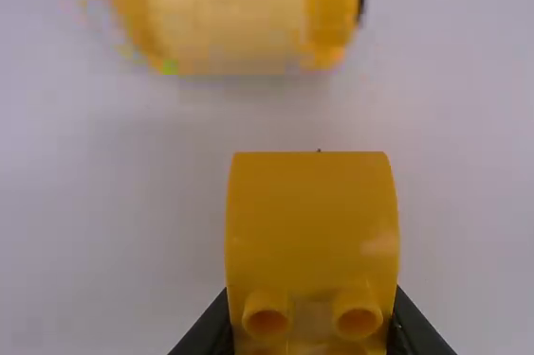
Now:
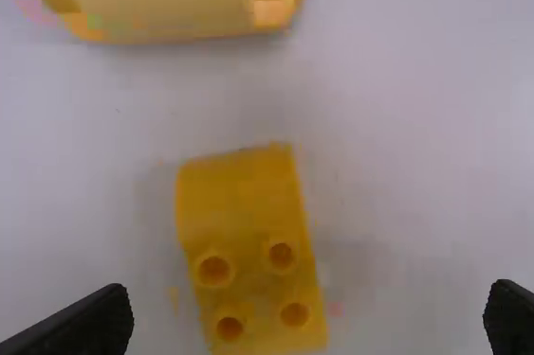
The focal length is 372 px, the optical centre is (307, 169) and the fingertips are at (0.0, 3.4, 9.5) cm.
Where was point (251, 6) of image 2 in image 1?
[307, 47]
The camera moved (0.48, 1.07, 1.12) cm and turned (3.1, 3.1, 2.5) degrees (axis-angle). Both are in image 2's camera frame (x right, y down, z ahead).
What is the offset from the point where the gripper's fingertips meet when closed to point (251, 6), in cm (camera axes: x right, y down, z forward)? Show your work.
In image 1: (307, 47)
Lens distortion: small
With the camera's turn undone = (307, 47) rotated by (-3.1, -3.1, -2.5) degrees = (282, 69)
Disparity in y = 69 - 6 = 63 px
Pixels from centre = 69 - 169 = -100 px
Depth = (focal length * move down - pixels from centre * move ahead) / disparity = (372 * 1.07 - (-100) * 1.12) / 63 = (398.04 - (-112)) / 63 = 510.04 / 63 = 8.1 cm
Right of the camera = (x - centre x) * depth / focal length = (251 - 307) * 8.1 / 372 = -1.2 cm
Down from the camera = (y - centre y) * depth / focal length = (6 - 169) * 8.1 / 372 = -3.5 cm
From the fingertips = (right, down, depth) - fingertips = (-1.2, -3.5, 8.1) - (0.0, 3.4, 9.5) = (-1.2, -6.9, -1.4) cm
Is that point where the fingertips would close? no
